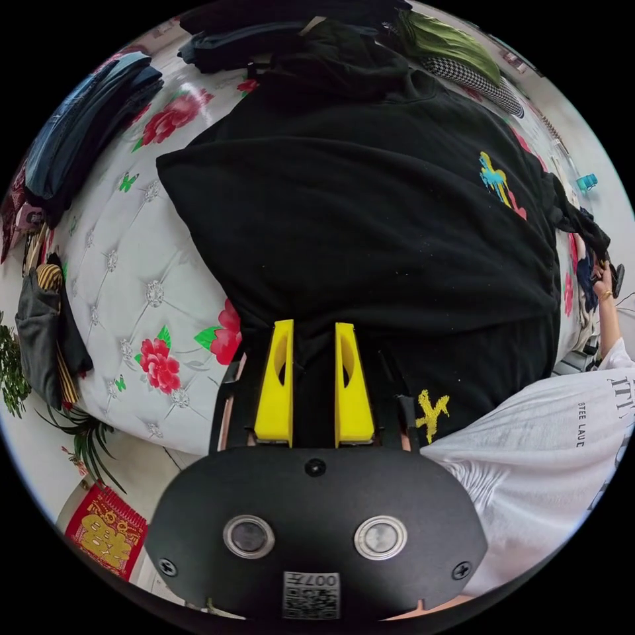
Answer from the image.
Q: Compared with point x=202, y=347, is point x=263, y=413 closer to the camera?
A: yes
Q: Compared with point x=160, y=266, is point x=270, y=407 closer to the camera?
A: yes
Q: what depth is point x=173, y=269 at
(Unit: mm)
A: approximately 174 mm
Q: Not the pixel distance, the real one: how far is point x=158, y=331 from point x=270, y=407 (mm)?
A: approximately 222 mm
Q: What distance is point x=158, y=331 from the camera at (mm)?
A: approximately 186 mm
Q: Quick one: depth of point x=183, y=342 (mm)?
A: approximately 190 mm
